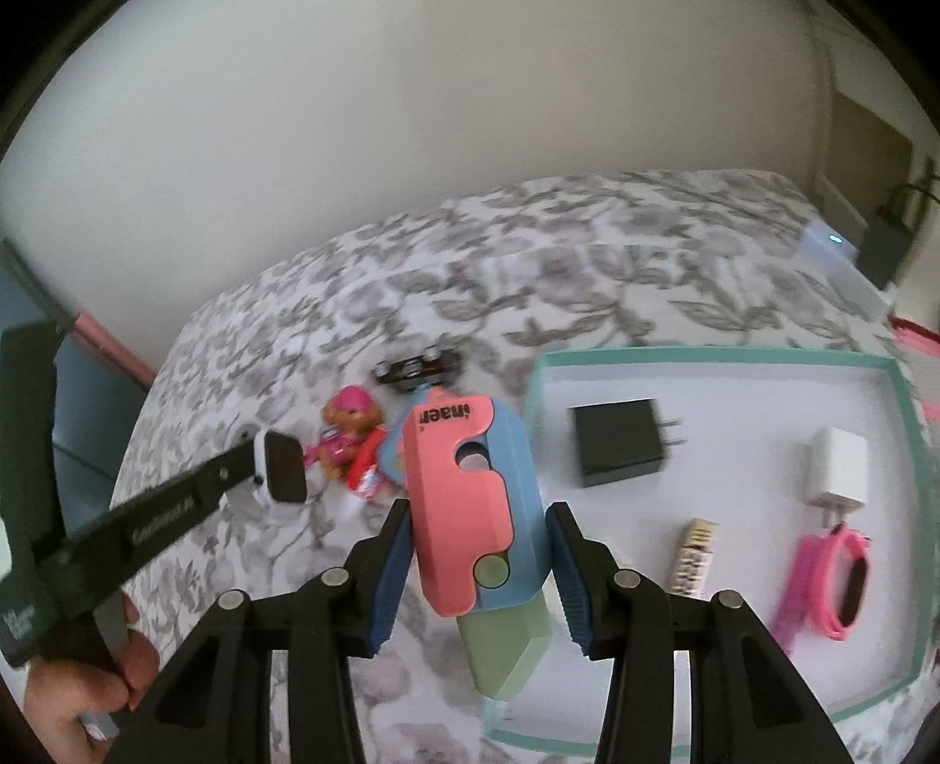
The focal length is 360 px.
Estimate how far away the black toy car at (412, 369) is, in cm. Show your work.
Real span ~ 7.1 cm
Endpoints: (374, 378), (461, 360)
Apparent span = sqrt((461 - 374)**2 + (378 - 360)**2) = 89 px
Depth = focal length * real span / apparent span = 360 * 7.1 / 89 = 28.7 cm
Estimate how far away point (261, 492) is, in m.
0.138
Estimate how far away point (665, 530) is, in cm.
17.8
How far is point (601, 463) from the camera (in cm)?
18.2
